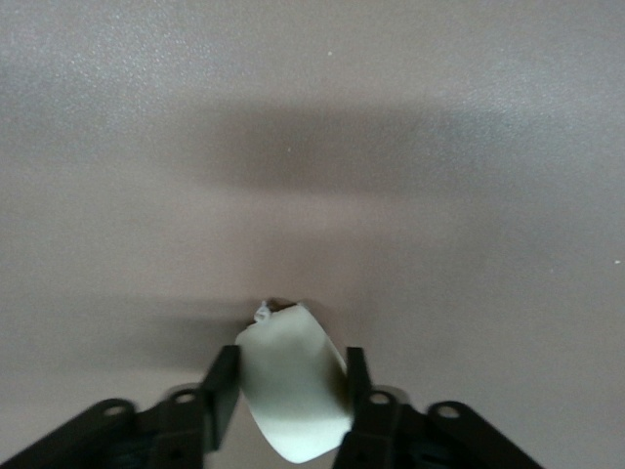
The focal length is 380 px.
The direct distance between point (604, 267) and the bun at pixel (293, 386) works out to 6.1 in.
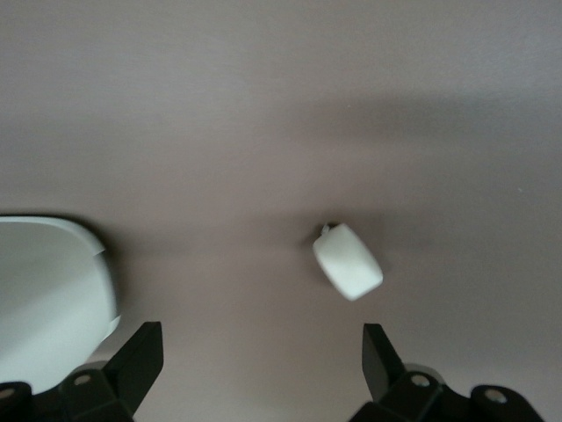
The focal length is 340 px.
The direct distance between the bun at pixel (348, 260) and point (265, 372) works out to 6.5 in.
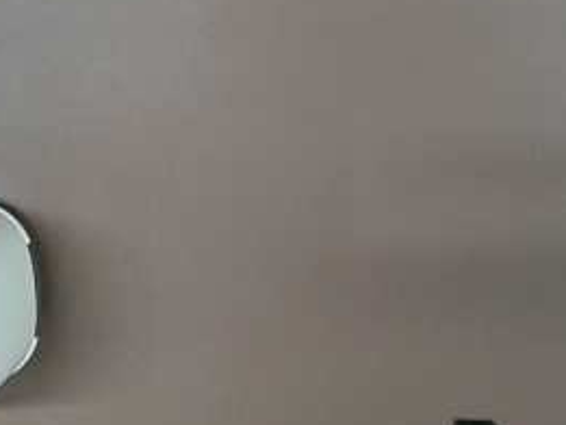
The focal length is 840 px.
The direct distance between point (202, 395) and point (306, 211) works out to 6.2 in.
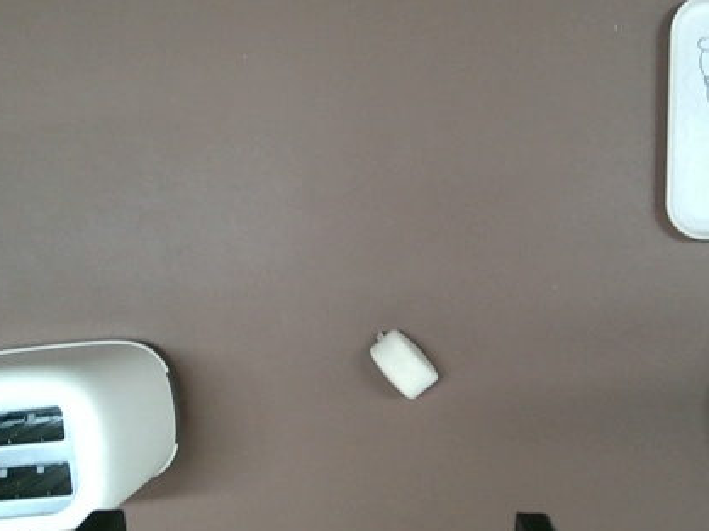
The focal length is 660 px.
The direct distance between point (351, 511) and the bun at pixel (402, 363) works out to 6.3 in.
